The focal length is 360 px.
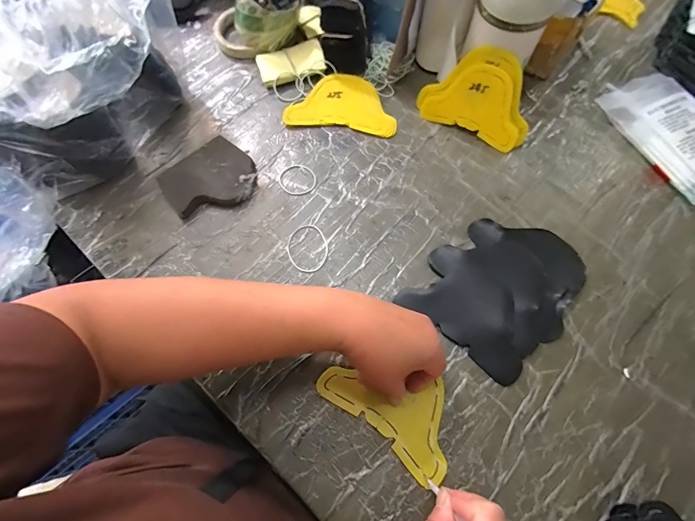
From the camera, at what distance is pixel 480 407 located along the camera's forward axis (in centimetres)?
35.4

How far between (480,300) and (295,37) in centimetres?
45.9

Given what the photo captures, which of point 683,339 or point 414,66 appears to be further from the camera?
point 414,66

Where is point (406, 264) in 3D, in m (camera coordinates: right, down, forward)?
(0.068, 0.004, 0.414)

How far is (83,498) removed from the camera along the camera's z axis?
192mm

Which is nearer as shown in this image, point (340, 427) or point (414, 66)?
point (340, 427)

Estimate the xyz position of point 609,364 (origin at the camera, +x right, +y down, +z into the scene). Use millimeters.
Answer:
(268, 107, 367)

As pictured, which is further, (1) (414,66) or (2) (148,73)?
(1) (414,66)

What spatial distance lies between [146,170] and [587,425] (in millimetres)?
576

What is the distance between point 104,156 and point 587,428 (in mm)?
594

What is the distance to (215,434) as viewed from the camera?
0.418 metres

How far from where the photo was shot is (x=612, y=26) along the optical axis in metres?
0.539

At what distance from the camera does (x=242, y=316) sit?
0.890ft

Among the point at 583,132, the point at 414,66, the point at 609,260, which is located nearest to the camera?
the point at 609,260

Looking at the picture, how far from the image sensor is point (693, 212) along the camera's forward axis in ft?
1.392

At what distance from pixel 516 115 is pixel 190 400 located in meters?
0.527

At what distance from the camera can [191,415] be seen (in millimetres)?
420

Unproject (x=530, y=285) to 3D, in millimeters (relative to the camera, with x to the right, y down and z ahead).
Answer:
(199, 27, 390)

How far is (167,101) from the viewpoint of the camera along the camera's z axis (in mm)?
481

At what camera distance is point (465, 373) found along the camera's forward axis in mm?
367

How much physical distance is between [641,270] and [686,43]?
1.023 feet

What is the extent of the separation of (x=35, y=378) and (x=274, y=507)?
0.228m

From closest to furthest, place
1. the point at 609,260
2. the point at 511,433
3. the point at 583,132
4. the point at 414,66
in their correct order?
the point at 511,433 → the point at 609,260 → the point at 583,132 → the point at 414,66
